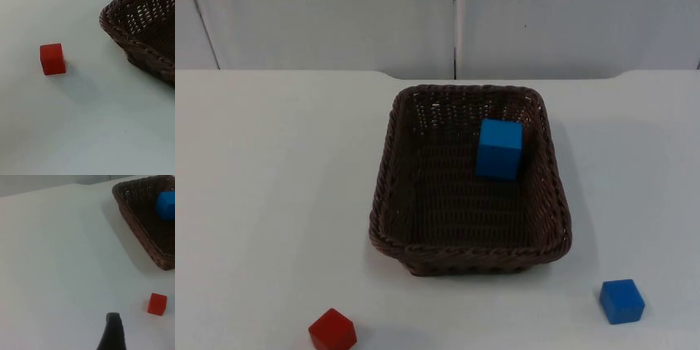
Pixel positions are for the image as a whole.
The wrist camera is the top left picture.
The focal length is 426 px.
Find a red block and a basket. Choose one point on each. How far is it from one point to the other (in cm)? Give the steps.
Red block: pixel (52, 59), depth ≈ 57.2 cm
Basket: pixel (167, 66), depth ≈ 49.2 cm
Difference across the image ≈ 14.4 cm
Depth difference = 57.2 - 49.2 = 8.0 cm
Total distance = √(difference across the image² + depth difference²) = √(14.4² + 8.0²) = 16.5 cm
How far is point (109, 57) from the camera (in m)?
0.60
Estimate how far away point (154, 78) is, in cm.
57.1
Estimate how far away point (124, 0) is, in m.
0.57
